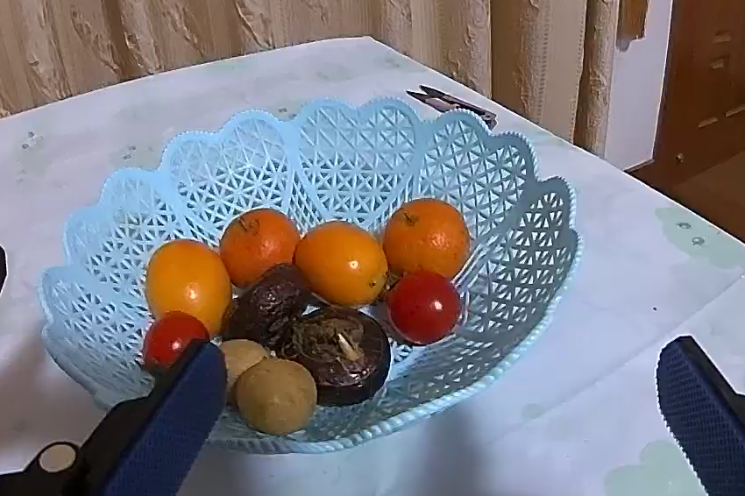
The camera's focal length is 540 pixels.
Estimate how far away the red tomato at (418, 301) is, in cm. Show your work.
Actual span ~ 2.8 cm
Opposite edges: (398, 281), (450, 332)
Apparent span = sqrt((450 - 398)**2 + (332 - 281)**2) = 73 px
Depth = focal length * actual span / apparent span = 540 * 2.8 / 73 = 20.7 cm
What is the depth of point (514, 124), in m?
0.392
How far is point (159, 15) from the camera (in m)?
0.689
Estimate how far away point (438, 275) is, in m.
0.213
